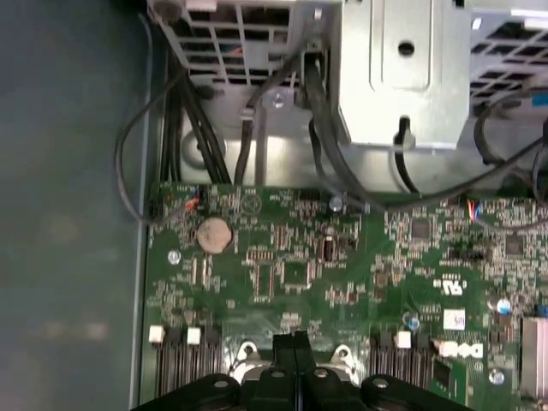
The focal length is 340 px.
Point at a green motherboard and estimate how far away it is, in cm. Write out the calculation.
Location: (425, 294)
Edge pixels: (145, 292), (537, 307)
Size in the image = √((537 - 145)² + (307 - 292)²) = 392 px
Actual size ≈ 23.5 cm
Distance from the camera = focal length · actual size / size in the image = 340 · 23.5 / 392 = 20.4 cm
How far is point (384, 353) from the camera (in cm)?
19.6
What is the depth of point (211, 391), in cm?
9.7
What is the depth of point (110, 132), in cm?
15.6
